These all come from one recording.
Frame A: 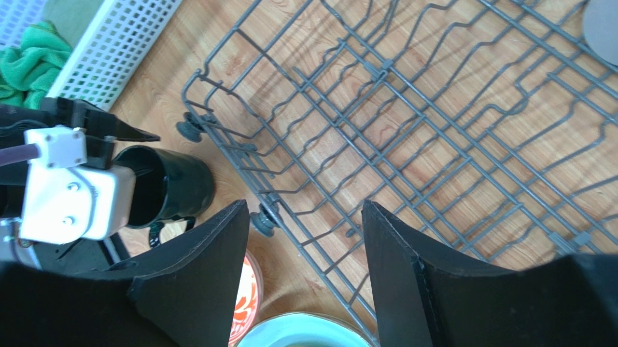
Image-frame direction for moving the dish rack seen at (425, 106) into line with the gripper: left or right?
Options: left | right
left
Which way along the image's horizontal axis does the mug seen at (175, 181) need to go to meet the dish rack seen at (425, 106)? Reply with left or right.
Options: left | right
right
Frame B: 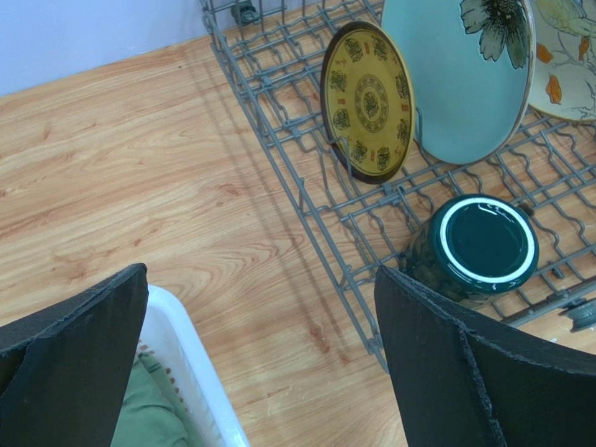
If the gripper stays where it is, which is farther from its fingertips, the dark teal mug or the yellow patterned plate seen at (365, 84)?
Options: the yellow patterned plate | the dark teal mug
the yellow patterned plate
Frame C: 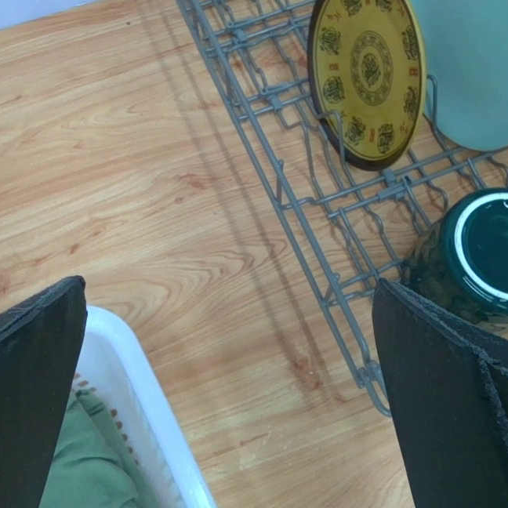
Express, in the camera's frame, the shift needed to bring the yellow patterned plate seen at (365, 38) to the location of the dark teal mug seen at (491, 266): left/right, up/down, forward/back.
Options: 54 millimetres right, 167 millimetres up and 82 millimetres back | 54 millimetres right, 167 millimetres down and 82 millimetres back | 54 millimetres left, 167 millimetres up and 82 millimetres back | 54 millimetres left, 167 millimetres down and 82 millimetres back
54 millimetres right, 167 millimetres down and 82 millimetres back
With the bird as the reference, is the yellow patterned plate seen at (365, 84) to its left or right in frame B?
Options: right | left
left
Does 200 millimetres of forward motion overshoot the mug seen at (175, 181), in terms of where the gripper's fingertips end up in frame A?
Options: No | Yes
Yes
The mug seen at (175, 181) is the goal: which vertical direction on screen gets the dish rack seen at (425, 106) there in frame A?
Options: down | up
down
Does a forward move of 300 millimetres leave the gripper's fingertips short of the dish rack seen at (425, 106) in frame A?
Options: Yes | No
No
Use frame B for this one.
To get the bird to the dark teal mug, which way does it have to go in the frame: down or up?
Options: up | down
down
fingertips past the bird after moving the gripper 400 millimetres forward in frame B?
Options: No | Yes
Yes
